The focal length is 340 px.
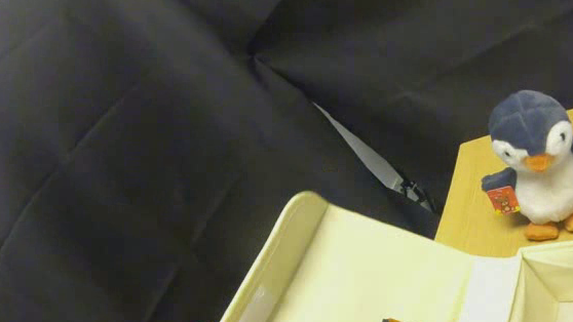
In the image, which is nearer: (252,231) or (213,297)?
(213,297)

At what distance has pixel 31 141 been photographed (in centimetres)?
64.0

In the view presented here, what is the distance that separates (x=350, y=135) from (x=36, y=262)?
990 mm

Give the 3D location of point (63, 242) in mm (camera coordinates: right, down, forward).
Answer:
(-504, 193, 615)

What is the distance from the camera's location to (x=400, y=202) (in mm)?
1050

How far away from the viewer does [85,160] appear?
69.2 cm

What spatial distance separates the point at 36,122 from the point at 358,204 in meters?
0.92

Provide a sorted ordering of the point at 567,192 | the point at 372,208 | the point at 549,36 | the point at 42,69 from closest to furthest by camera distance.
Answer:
the point at 567,192 < the point at 549,36 < the point at 42,69 < the point at 372,208

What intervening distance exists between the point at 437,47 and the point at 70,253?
0.97 m

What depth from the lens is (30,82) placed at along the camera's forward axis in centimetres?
67.0

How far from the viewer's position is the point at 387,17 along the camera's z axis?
0.67 meters

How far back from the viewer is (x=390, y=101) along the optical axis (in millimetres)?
865

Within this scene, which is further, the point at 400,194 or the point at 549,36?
the point at 400,194

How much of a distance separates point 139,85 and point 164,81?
69mm

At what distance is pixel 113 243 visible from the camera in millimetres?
669

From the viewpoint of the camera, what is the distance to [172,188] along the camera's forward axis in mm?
771

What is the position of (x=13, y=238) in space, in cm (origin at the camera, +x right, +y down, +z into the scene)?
(-62.0, 17.7, 55.7)

